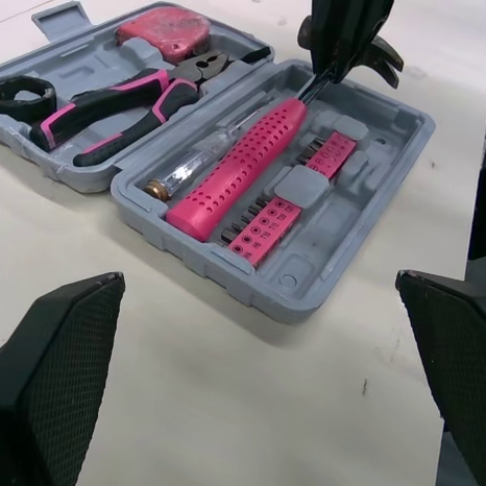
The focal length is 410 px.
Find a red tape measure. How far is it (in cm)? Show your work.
Location: (163, 25)
Edges: (132, 20), (206, 45)
Size in the image = sqrt((206 - 132)**2 + (45 - 20)**2) = 78 px
Real size ~ 6.2 cm
Depth = focal length * real size / size in the image = 410 * 6.2 / 78 = 32.6 cm
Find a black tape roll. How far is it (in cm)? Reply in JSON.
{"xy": [11, 96], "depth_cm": 25.5}
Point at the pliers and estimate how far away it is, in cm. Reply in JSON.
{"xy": [123, 98], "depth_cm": 25.8}
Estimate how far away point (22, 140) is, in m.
0.21
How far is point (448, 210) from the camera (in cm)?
24.0
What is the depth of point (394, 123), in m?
0.28
